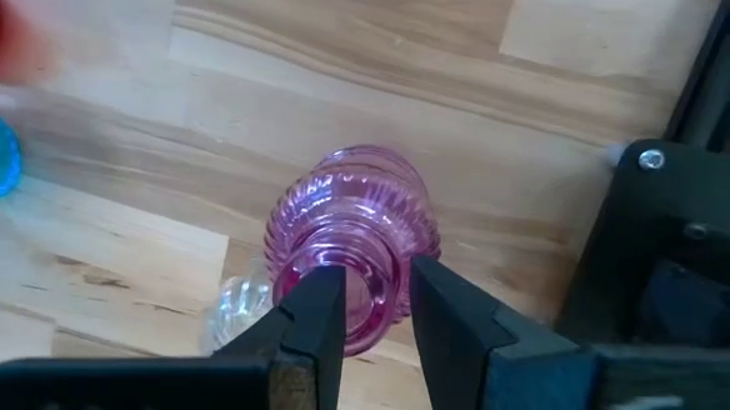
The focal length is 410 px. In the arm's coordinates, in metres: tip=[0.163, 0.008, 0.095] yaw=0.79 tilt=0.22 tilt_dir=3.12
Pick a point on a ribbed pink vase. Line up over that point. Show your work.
Ribbed pink vase: pixel (353, 220)
Where the gripper would land: (378, 271)
Offset right in the picture: about -0.008 m
Offset up in the picture: about 0.011 m
Picture right, in the arm's axes = (cos(yaw), sin(yaw)) = (cos(0.79), sin(0.79)) = (0.704, 0.710)
Picture up, in the arm's axes = (-sin(yaw), cos(yaw)) = (-0.710, 0.704)
Move = offset right * picture right + offset up * picture up = -0.008 * (0.704, 0.710) + 0.011 * (-0.710, 0.704) = (-0.013, 0.002) m
Goal = tip + move = (0.163, 0.008) + (-0.013, 0.002) = (0.150, 0.010) m
Distance to move = sqrt((-0.013)^2 + 0.002^2) = 0.013 m
Lined up before the move (within 0.02 m)? 0.013 < 0.02, so yes
